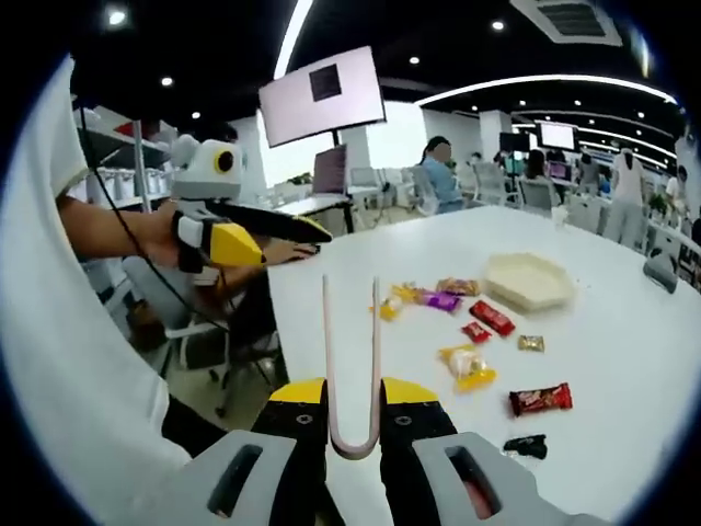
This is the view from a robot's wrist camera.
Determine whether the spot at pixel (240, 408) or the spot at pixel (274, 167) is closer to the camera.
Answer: the spot at pixel (240, 408)
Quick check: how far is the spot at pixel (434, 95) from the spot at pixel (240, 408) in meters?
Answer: 5.99 m
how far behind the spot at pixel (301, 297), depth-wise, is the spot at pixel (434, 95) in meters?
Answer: 3.41 m
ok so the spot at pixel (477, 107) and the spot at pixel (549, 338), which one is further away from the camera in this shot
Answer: the spot at pixel (477, 107)
